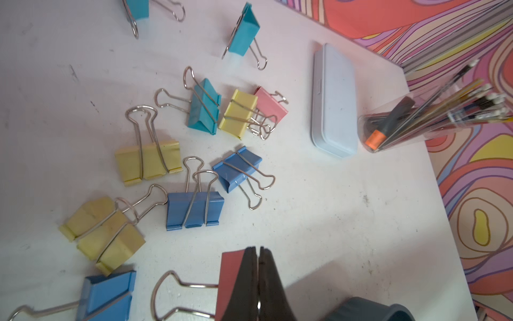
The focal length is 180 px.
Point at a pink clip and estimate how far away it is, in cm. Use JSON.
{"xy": [269, 106], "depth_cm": 25.2}
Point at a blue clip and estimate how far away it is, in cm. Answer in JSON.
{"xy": [195, 209], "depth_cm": 17.2}
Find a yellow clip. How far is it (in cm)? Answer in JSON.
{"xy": [234, 123], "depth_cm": 21.5}
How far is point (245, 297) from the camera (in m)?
0.063
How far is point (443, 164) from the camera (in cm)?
57.2
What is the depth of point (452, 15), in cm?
47.6
